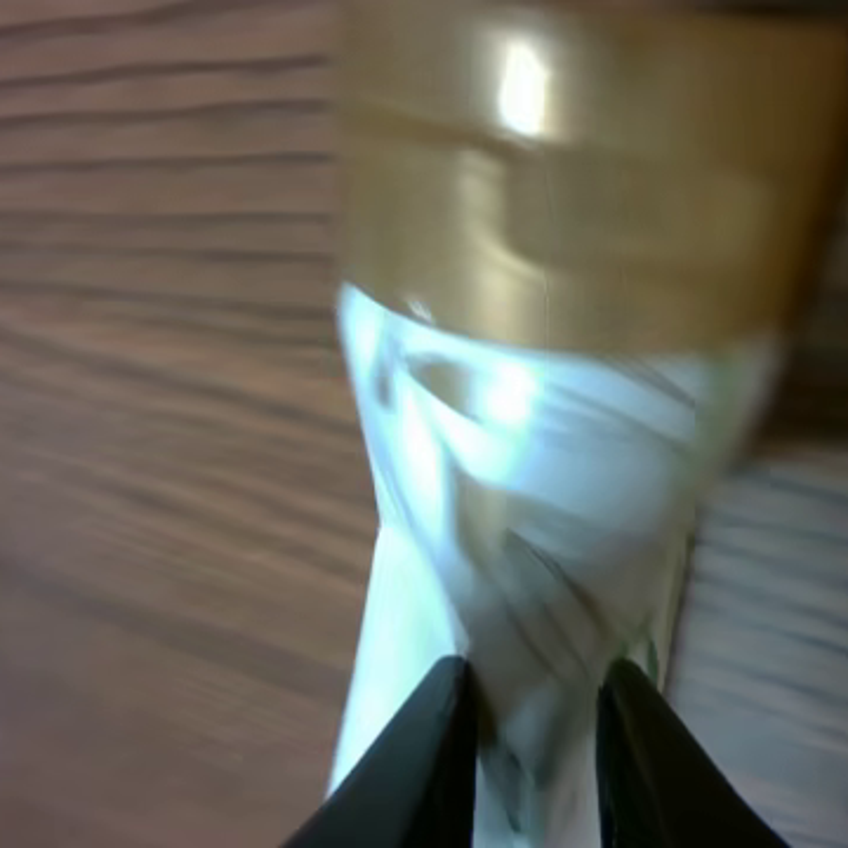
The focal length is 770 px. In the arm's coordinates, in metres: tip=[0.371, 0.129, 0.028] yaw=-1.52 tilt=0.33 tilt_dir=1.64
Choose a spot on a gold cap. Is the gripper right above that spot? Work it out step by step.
Gold cap: at (587, 149)
Going straight down, the gripper lands at: (579, 607)
Error right in the picture ≈ -0.004 m
Error up in the picture ≈ 0.062 m
Picture right, in the arm's axes = (cos(yaw), sin(yaw)) = (cos(-1.52), sin(-1.52)) = (0.051, -0.999)
Picture up, in the arm's axes = (-sin(yaw), cos(yaw)) = (0.999, 0.051)
Move = error right · picture right + error up · picture up = -0.004 · (0.051, -0.999) + 0.062 · (0.999, 0.051) = (0.062, 0.007) m
Goal = tip + move = (0.371, 0.129) + (0.062, 0.007) = (0.433, 0.136) m
Length of the move = √(0.062² + 0.007²) = 0.062 m
Lined up (within 0.02 m)? 0.062 ≥ 0.02, so no
